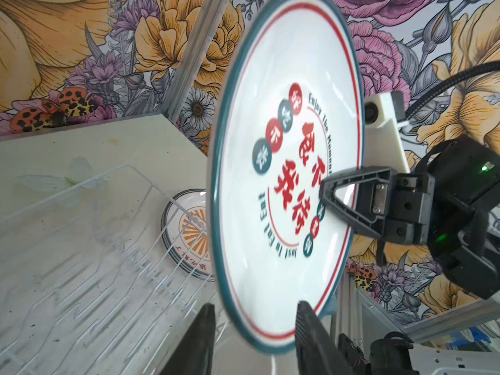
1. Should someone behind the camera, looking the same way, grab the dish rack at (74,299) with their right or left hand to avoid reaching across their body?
Left
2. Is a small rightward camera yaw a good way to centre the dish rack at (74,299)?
No
